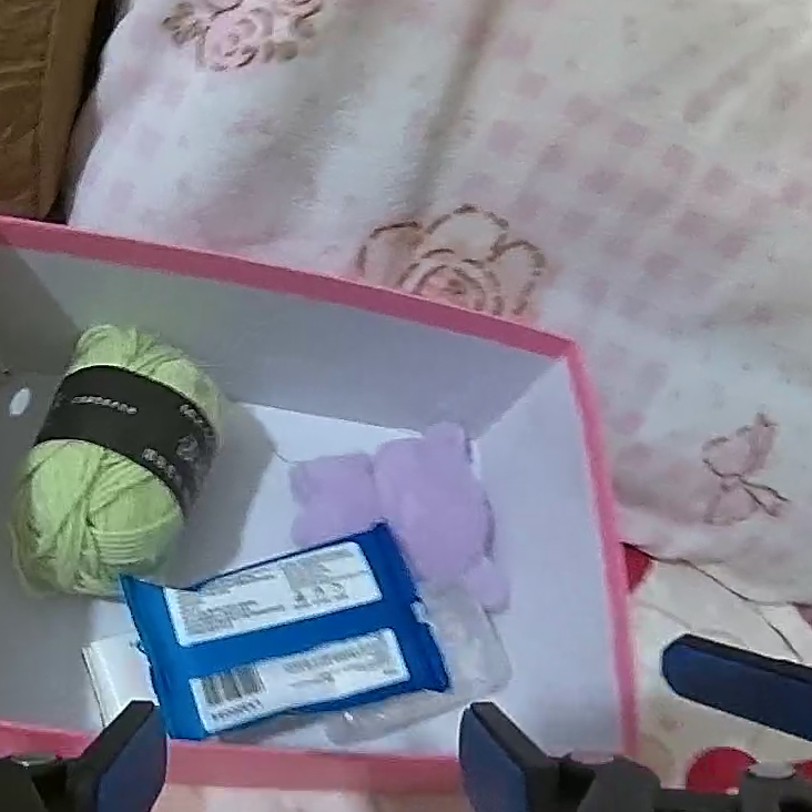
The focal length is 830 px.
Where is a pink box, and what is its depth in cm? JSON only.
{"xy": [323, 364], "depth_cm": 40.1}
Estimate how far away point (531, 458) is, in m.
0.41
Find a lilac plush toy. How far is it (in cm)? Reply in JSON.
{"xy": [420, 485], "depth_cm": 40.5}
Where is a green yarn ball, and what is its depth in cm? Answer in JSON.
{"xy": [94, 519], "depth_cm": 31.8}
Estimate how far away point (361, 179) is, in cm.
34.9
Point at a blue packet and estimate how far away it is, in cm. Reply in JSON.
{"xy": [323, 629], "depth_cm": 34.2}
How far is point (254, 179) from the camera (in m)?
0.35
